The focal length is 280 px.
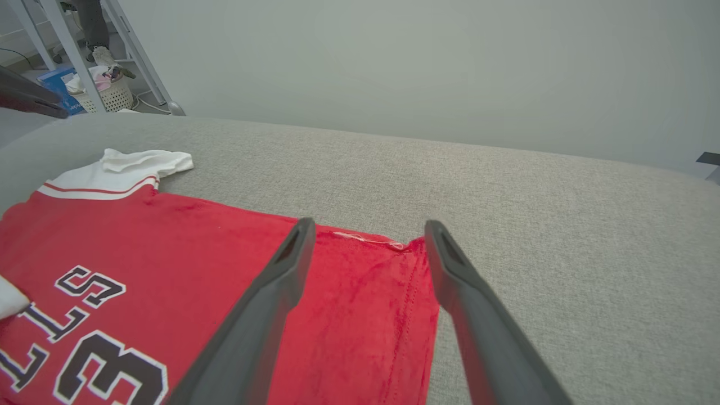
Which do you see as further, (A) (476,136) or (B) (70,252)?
(A) (476,136)

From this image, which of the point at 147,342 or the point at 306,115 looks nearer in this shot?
the point at 147,342

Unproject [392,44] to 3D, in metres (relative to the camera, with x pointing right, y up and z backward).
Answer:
(0.058, 0.259, -0.453)

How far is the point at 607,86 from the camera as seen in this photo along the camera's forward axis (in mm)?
390

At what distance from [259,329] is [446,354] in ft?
0.472

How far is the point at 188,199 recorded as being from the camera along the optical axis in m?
0.274

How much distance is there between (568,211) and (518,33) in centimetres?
28.9

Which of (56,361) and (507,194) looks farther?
(507,194)

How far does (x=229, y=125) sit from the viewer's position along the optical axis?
1.344 feet

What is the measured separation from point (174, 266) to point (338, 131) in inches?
9.86

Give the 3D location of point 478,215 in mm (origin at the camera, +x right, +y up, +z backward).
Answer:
(108, -13, -245)

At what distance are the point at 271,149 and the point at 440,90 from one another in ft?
1.018

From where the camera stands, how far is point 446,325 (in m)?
0.180

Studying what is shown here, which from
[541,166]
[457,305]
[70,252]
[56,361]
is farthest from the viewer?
[541,166]

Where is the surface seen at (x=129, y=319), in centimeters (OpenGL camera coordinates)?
(-16.2, -8.4, -19.3)

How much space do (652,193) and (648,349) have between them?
178 millimetres

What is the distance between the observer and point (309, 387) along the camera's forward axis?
0.158 meters

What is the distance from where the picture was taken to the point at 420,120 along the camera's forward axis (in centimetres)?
52.7

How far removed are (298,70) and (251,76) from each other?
0.126 metres

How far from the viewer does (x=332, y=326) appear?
0.593ft

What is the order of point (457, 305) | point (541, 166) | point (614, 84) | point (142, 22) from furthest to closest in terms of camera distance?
point (142, 22) > point (614, 84) > point (541, 166) > point (457, 305)

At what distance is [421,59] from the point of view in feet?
1.487

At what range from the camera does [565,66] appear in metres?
0.392
